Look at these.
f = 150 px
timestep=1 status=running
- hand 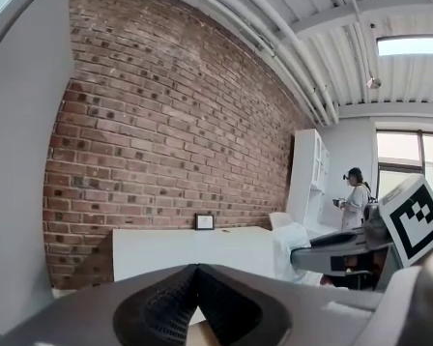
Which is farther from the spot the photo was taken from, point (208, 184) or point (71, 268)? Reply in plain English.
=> For point (208, 184) versus point (71, 268), the deeper object is point (208, 184).
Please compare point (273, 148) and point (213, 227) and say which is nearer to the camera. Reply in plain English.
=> In this photo, of point (273, 148) and point (213, 227), the one closer to the camera is point (213, 227).
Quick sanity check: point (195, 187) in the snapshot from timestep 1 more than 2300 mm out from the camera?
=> No.
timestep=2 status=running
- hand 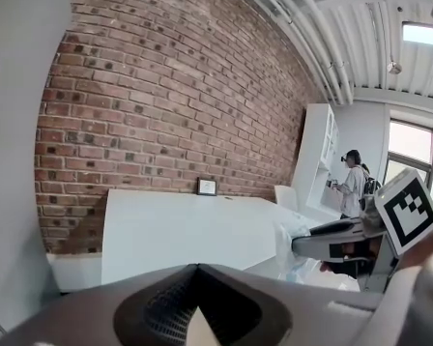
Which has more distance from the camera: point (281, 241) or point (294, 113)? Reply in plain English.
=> Of point (294, 113) and point (281, 241), the more distant from the viewpoint is point (294, 113).
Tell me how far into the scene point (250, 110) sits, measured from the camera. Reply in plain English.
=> The estimated depth of point (250, 110) from the camera is 1129 mm.
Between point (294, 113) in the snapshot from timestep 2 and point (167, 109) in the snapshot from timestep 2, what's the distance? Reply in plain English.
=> Between point (294, 113) in the snapshot from timestep 2 and point (167, 109) in the snapshot from timestep 2, the distance is 1503 mm.
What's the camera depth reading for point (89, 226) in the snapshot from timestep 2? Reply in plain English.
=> Point (89, 226) in the snapshot from timestep 2 is at a depth of 555 mm.
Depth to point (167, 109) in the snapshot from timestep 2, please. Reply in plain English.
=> From the look of it, point (167, 109) in the snapshot from timestep 2 is 737 mm from the camera.
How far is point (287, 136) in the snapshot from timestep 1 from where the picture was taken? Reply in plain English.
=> The camera is separated from point (287, 136) in the snapshot from timestep 1 by 1871 mm.
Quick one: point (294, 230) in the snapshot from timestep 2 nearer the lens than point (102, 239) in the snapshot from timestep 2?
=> Yes.
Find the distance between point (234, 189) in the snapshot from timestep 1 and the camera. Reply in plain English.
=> The z-distance from the camera to point (234, 189) in the snapshot from timestep 1 is 1203 mm.
